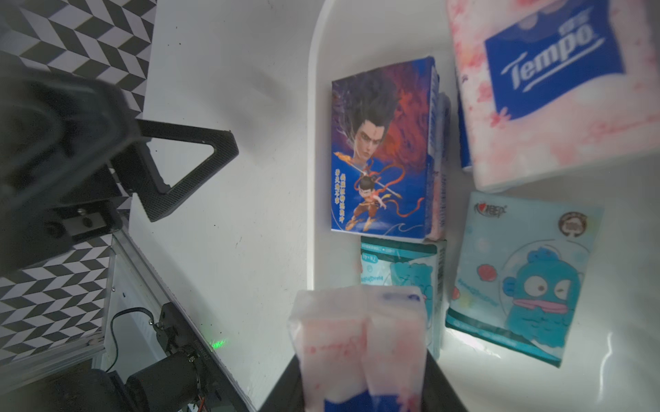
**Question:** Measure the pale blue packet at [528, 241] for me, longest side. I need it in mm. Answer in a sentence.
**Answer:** The object referred to as the pale blue packet at [528, 241] is roughly 73 millimeters long.

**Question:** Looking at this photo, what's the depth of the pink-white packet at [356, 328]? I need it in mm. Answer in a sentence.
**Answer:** The range from the camera to the pink-white packet at [356, 328] is 67 millimeters.

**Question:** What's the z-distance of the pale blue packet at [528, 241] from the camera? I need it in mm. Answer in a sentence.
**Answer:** The camera sees the pale blue packet at [528, 241] at a depth of 116 millimeters.

